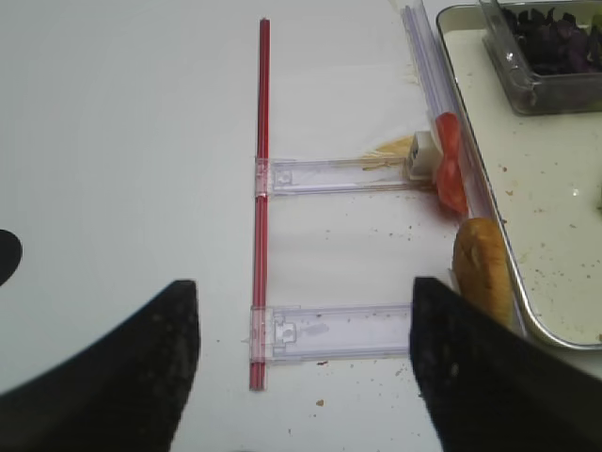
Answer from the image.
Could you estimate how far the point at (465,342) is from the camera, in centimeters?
8.9
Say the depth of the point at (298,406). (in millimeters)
298
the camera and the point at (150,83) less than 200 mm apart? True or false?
false
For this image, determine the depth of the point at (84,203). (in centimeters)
38.4
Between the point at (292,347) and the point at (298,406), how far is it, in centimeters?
3.7
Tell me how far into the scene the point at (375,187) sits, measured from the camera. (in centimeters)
39.0
